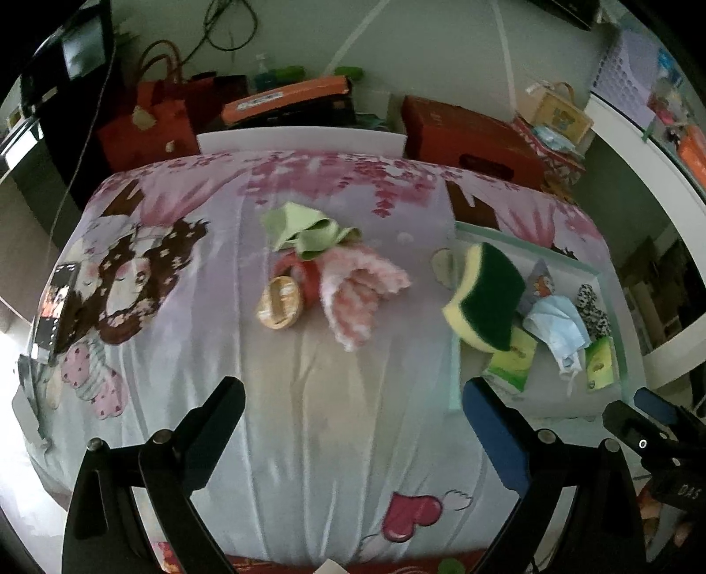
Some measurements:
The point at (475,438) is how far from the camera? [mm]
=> approx. 216mm
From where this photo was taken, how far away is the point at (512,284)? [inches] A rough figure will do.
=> approx. 10in
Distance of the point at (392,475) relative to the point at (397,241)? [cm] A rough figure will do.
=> approx. 26cm
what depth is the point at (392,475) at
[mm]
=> approx. 197mm
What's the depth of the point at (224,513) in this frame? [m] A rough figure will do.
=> approx. 0.16m
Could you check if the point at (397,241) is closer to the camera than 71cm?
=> yes
